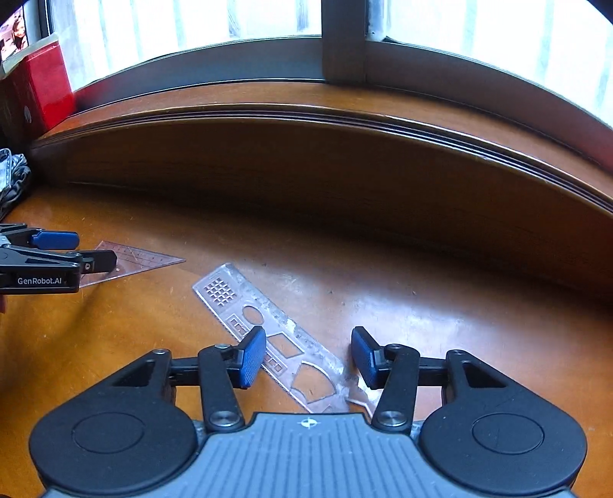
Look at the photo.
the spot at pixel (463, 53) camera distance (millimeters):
197
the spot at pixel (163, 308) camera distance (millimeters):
190
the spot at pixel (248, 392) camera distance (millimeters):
152
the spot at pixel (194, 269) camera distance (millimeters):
212
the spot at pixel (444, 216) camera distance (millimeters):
185
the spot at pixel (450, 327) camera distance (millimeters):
173
